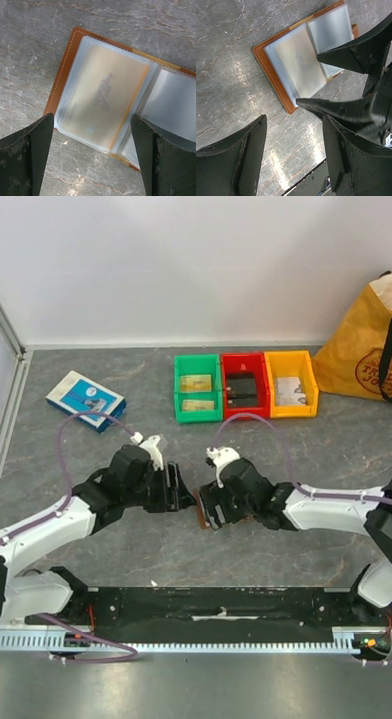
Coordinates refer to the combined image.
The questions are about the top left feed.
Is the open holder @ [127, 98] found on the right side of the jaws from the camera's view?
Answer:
Yes
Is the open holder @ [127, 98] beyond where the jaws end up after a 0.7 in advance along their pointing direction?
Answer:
No
